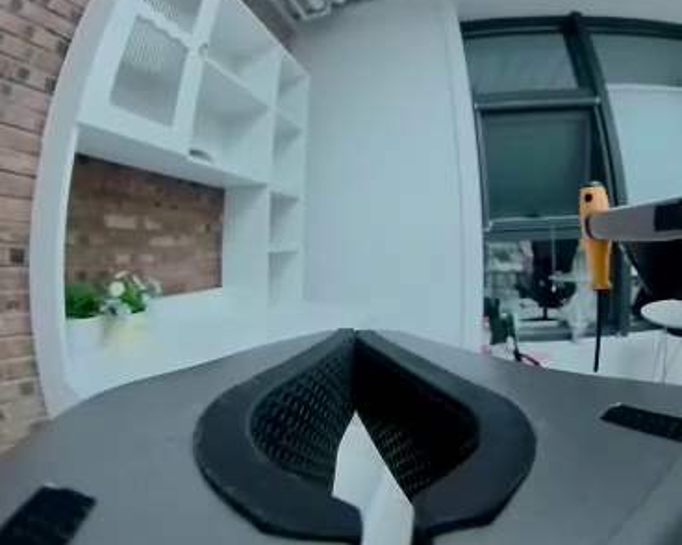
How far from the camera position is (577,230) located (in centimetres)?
136.6

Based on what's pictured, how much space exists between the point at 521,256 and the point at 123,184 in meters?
1.978

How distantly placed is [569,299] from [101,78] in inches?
89.91

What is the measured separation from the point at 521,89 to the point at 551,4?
692mm

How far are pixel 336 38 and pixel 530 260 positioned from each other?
190.5cm

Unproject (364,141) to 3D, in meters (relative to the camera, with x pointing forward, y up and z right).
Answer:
(1.431, 0.718, 0.130)

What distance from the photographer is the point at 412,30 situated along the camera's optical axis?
1.257 meters

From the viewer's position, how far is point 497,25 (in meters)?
1.302

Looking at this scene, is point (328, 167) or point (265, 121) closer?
point (265, 121)

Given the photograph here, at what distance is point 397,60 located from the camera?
131.2cm

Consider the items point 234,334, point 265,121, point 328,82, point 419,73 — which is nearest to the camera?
point 234,334

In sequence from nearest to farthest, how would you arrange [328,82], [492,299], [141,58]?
[141,58] < [328,82] < [492,299]

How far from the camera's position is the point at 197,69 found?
1.919 feet

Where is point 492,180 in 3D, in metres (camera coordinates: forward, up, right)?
(1.522, 0.522, 0.932)

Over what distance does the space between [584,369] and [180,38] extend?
205.4cm

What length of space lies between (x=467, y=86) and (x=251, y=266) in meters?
1.447

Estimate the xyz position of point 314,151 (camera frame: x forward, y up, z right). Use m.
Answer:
(1.520, 0.700, -0.161)

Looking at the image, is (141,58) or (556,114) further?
(556,114)

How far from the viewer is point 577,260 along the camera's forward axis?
143.5cm

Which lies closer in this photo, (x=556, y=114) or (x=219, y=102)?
(x=219, y=102)

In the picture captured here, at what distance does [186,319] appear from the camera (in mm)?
935

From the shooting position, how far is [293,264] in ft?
4.328

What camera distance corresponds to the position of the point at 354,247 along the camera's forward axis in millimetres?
1510
